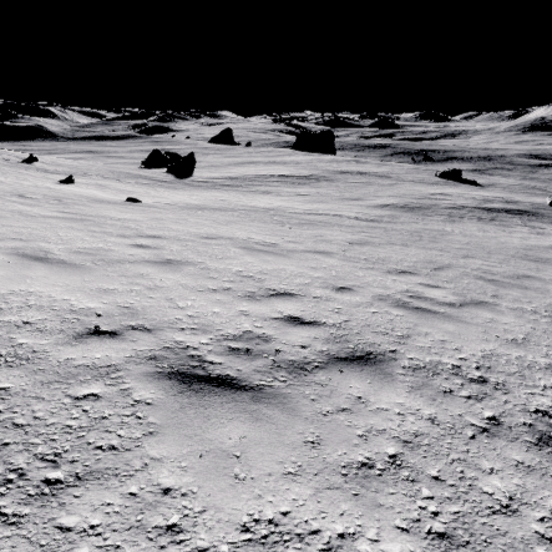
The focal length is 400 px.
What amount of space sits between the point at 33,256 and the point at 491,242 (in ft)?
48.2

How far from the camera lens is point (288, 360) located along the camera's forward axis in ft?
14.3

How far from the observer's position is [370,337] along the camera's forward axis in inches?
206

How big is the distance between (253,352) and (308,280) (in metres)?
3.14

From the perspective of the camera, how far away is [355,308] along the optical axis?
625 cm

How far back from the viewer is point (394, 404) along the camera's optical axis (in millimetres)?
3741

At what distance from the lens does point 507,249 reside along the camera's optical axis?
13.6m

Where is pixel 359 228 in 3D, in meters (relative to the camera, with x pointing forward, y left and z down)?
(15.69, -3.42, -1.91)

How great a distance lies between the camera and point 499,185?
129 ft

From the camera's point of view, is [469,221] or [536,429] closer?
[536,429]

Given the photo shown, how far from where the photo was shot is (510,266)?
11.4 meters

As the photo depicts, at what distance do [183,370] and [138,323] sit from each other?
116 cm

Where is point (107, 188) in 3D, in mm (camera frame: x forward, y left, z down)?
(22374, 8734, -4648)

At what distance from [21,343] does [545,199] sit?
125 feet

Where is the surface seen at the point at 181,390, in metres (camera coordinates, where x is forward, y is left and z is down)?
(3.52, 0.78, 0.97)

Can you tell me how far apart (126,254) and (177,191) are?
18969 mm

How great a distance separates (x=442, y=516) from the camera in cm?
255

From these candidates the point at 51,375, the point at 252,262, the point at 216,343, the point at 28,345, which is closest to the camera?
the point at 51,375

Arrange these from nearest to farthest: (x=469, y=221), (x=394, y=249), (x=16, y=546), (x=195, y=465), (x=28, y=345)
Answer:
(x=16, y=546), (x=195, y=465), (x=28, y=345), (x=394, y=249), (x=469, y=221)

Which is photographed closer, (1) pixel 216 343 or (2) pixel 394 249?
(1) pixel 216 343

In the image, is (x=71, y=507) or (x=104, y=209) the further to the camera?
(x=104, y=209)

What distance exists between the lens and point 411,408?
371cm

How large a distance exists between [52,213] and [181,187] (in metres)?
17.8
